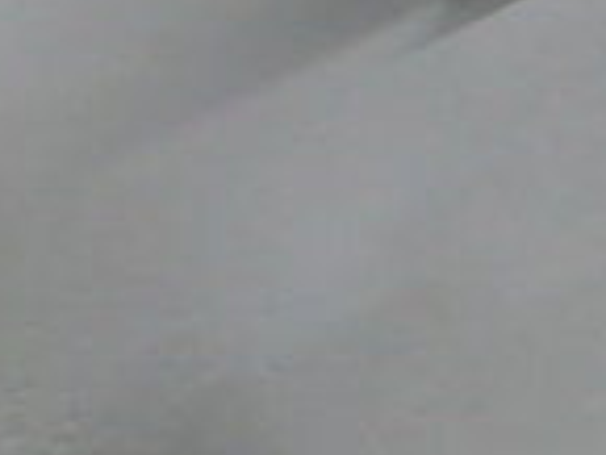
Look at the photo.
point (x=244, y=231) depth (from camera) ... 0.165 m
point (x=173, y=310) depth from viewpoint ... 0.155 m
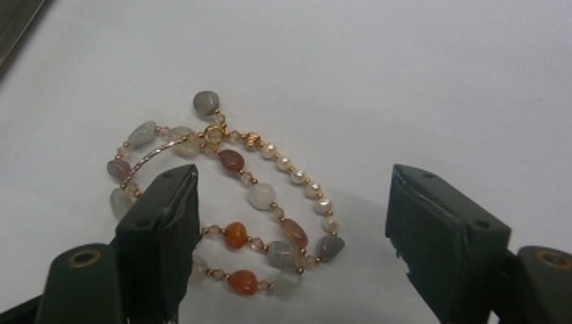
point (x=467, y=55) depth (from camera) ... 0.146 m
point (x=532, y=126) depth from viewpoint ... 0.139 m
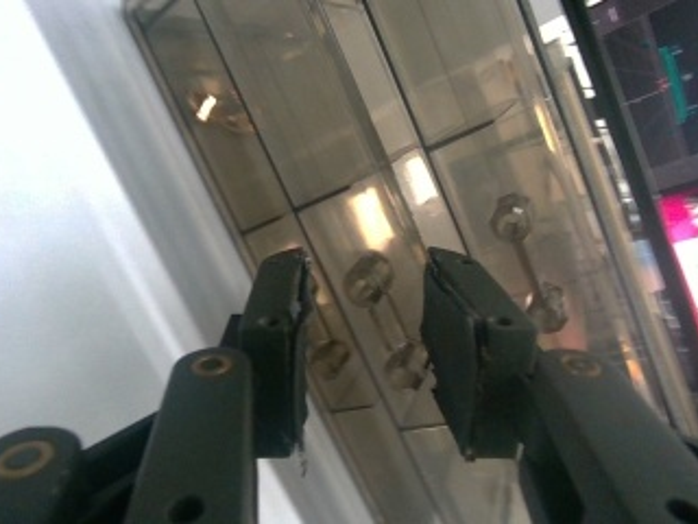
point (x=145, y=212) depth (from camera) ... 0.133 m
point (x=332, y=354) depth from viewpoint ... 0.156 m
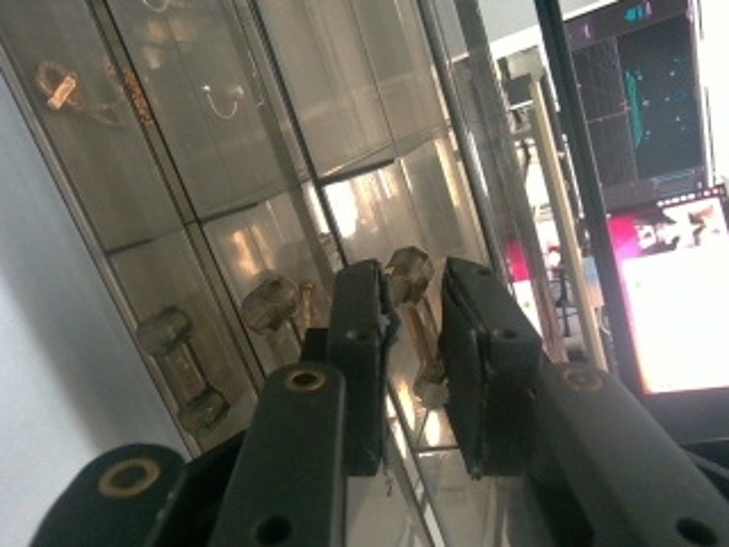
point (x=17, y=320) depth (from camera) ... 0.117 m
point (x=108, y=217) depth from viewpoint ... 0.130 m
